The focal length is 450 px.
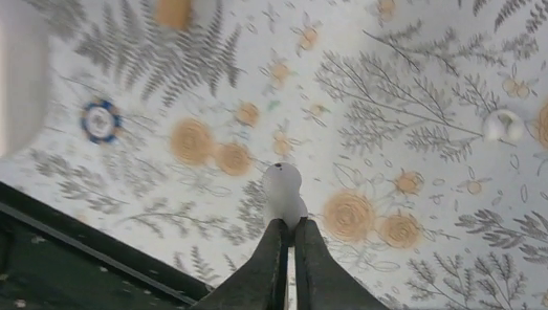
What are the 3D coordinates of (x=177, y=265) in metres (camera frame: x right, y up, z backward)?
(-0.086, -0.100, -0.410)

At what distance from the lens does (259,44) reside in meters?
0.37

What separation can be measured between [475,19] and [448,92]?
0.176 feet

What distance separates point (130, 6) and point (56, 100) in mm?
114

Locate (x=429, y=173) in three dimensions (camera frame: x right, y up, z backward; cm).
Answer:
(11.8, -1.4, -33.7)

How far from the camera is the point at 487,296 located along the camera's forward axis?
33.4cm

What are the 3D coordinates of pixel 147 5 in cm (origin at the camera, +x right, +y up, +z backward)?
(-10.6, 12.5, -39.1)

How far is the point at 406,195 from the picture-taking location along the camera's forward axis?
34.4 centimetres

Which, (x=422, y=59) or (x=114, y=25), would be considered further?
(x=114, y=25)

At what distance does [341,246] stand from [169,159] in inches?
6.53

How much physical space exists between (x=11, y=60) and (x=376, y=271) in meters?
0.29

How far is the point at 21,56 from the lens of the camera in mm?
169

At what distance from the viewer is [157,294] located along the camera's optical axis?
0.42 metres

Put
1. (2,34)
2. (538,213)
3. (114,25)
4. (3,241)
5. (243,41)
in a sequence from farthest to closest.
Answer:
(3,241) > (114,25) > (243,41) > (538,213) > (2,34)

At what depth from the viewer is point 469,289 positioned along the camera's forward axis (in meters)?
0.34

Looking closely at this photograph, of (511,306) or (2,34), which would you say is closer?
(2,34)

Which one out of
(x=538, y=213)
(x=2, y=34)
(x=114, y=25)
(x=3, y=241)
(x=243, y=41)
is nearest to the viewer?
(x=2, y=34)

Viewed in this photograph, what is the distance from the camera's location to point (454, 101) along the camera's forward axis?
32.7 cm

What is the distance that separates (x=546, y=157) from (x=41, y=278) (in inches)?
18.27

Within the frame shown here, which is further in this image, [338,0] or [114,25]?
[114,25]

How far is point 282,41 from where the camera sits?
0.36 meters

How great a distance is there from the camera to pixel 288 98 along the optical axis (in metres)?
0.36

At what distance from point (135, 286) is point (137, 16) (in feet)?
0.80
